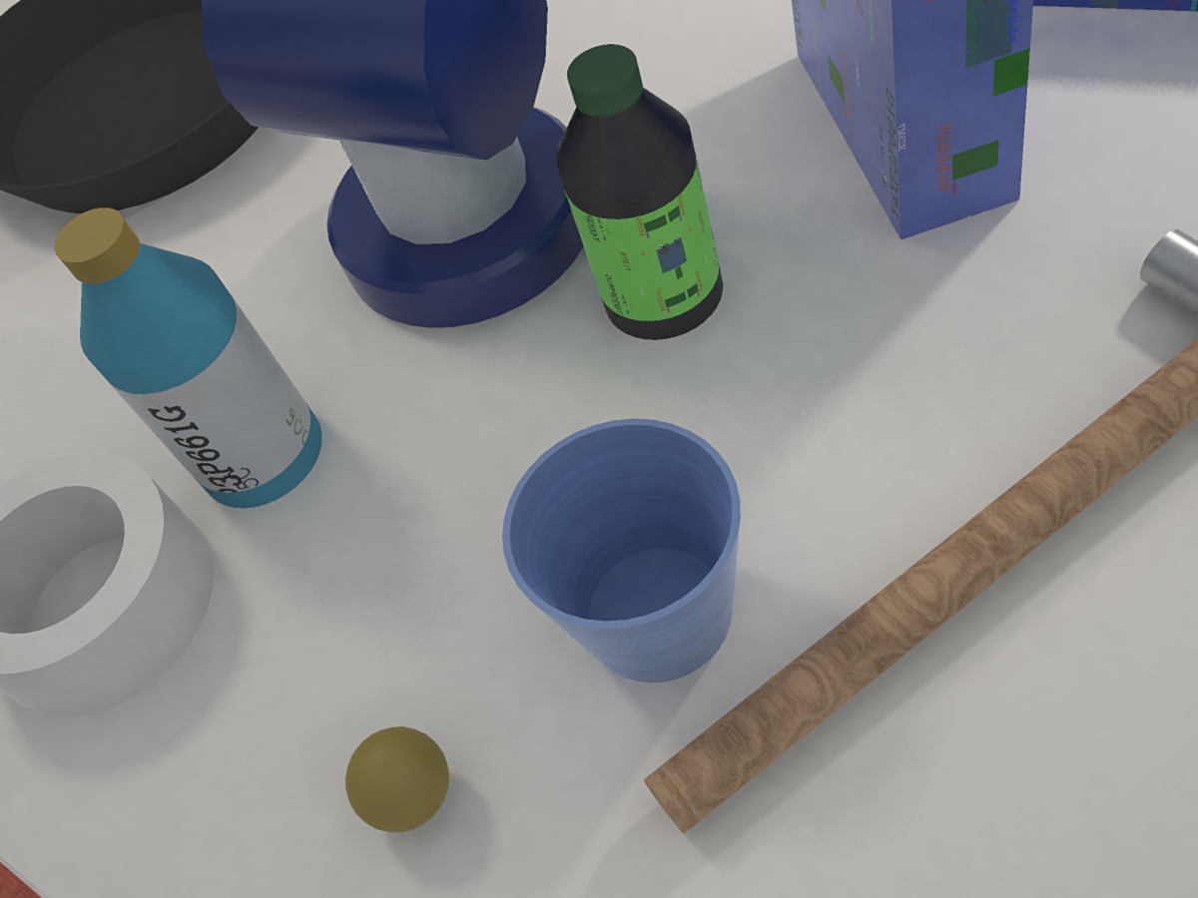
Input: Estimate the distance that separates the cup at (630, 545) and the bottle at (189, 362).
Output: About 20.4 cm
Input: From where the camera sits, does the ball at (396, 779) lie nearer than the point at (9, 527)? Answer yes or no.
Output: Yes
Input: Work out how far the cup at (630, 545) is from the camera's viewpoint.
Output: About 54.4 cm
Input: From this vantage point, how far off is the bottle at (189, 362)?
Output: About 53.4 cm
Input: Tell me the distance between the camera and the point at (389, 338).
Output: About 66.0 cm
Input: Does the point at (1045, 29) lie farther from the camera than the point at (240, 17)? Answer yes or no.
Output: Yes
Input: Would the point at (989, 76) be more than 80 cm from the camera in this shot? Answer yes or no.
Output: No
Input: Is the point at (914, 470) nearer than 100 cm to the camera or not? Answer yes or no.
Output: Yes
